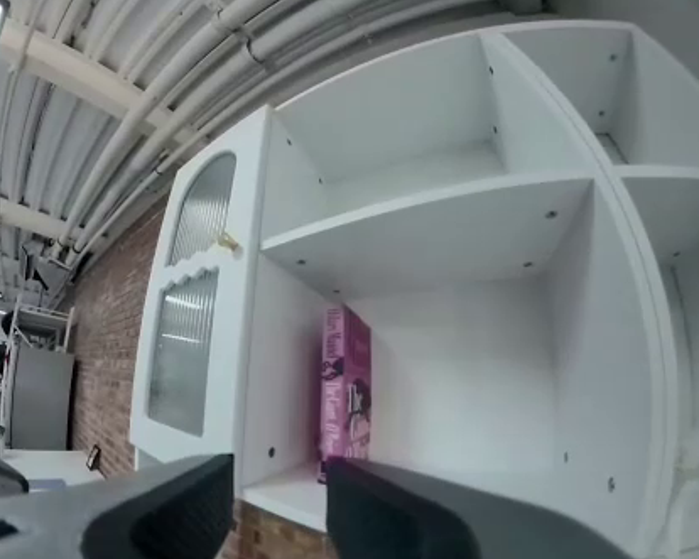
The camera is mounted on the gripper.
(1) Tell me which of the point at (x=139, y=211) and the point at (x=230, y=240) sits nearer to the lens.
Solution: The point at (x=230, y=240) is nearer.
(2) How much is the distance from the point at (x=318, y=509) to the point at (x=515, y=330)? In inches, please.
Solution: That's roughly 15.1 inches.
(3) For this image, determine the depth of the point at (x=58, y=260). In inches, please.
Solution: 63.5 inches or so.
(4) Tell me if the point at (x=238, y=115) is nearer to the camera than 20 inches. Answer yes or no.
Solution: no
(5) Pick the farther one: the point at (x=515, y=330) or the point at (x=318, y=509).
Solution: My answer is the point at (x=515, y=330).
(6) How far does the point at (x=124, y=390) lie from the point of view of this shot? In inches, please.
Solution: About 34.4 inches from the camera.
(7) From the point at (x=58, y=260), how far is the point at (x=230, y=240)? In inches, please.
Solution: Best guess: 120.8 inches.
